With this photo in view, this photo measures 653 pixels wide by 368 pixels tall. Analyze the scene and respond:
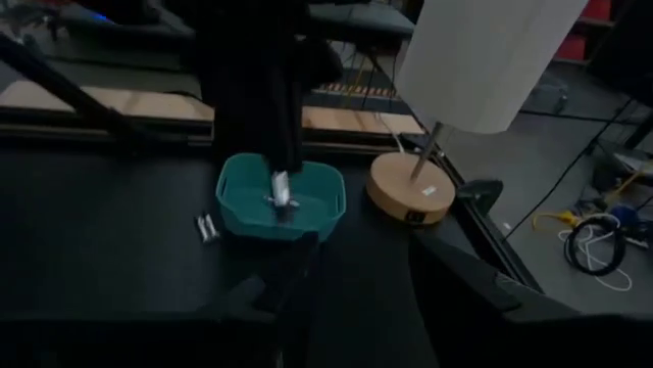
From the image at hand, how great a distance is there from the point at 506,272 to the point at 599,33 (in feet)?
13.073

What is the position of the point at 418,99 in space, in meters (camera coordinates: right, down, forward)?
(0.106, -0.103, 0.396)

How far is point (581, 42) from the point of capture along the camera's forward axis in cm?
323.9

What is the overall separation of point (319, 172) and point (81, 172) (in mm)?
319

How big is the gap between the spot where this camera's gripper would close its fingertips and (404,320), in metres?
0.310

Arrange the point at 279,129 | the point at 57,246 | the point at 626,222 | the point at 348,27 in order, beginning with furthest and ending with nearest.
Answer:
the point at 626,222 → the point at 348,27 → the point at 57,246 → the point at 279,129

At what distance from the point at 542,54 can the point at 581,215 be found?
2348 millimetres

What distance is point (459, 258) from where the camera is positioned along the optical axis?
0.082 m

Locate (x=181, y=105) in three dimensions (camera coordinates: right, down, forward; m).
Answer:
(-0.272, -0.146, 0.603)

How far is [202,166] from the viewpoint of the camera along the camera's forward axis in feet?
1.628

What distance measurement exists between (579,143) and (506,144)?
955mm

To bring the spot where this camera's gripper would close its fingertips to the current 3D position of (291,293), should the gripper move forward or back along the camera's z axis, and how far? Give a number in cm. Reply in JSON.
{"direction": "back", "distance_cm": 4.3}

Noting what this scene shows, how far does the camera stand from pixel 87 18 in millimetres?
653

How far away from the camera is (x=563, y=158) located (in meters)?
2.778

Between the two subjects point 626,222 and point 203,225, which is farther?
point 626,222

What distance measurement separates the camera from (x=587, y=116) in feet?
11.730

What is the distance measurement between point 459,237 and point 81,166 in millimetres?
547

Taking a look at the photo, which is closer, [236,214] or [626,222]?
[236,214]

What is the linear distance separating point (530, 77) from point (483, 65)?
6.0 cm

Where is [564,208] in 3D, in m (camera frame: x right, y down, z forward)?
(1.586, 0.150, 2.216)

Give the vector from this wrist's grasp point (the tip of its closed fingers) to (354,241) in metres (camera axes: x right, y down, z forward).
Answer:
(0.023, 0.057, 0.341)

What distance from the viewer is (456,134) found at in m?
2.695

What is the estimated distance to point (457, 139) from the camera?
8.649 feet

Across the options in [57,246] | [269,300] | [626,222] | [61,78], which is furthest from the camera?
[626,222]

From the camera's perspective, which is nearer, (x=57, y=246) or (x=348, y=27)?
(x=57, y=246)

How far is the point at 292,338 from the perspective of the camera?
6.9 cm

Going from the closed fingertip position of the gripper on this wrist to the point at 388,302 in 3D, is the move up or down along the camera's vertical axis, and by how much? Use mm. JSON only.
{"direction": "down", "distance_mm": 119}
